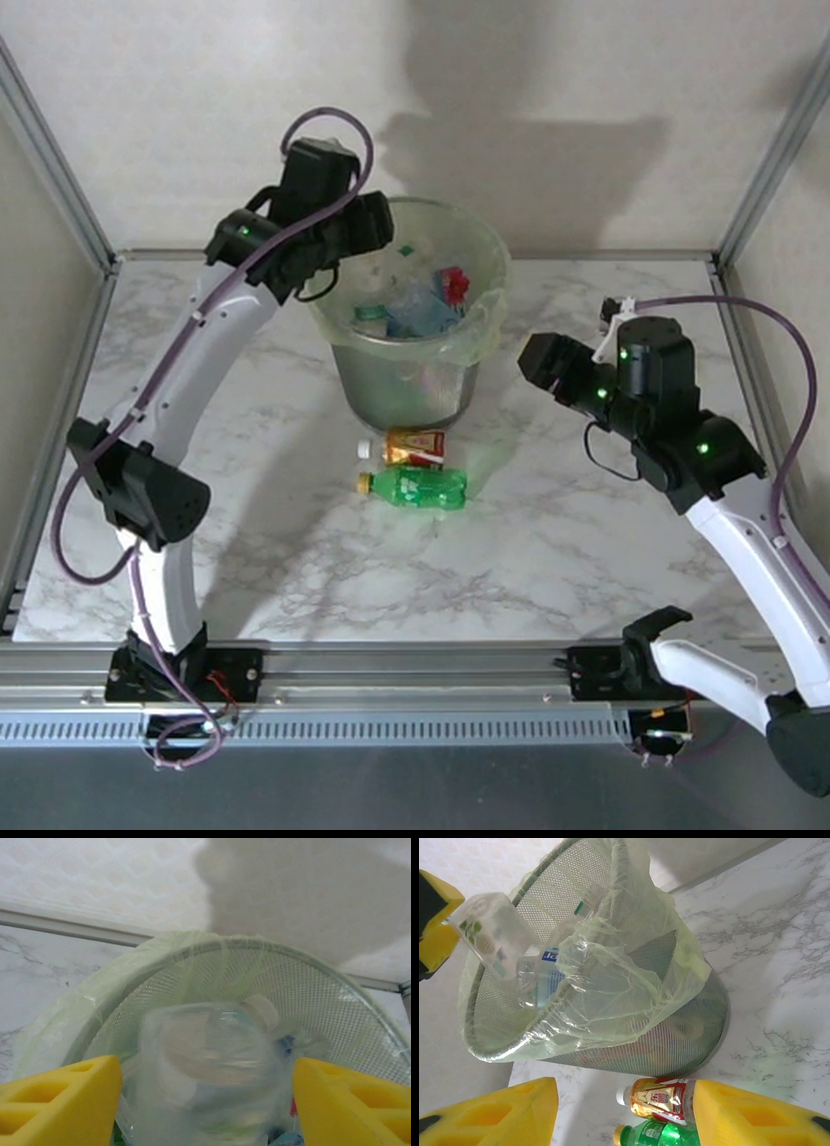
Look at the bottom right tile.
1. Find the depth of the green bottle at x=657, y=1136. Answer in centimetres.
About 32.6 cm
2. What's the range from the camera to the red bottle at x=660, y=1098 in centimetres?
About 34.2 cm
3. Depth-wise, which is further back, the spot at pixel x=534, y=1034 or the spot at pixel x=799, y=1094?
The spot at pixel x=799, y=1094
4. Taking depth into account, what's the distance between the red bottle at x=660, y=1098 and the spot at pixel x=799, y=1094 in centimetres?
About 16.5 cm
5. Which of the spot at pixel x=515, y=874 and the spot at pixel x=524, y=900 is the camera farther from?
The spot at pixel x=515, y=874
6. Estimate how far from the lens the spot at pixel x=631, y=1089 is. Answer in centimetres.
About 38.2 cm
7. Find which of the spot at pixel x=611, y=883 and the spot at pixel x=434, y=967 lies farther from the camera.
The spot at pixel x=434, y=967
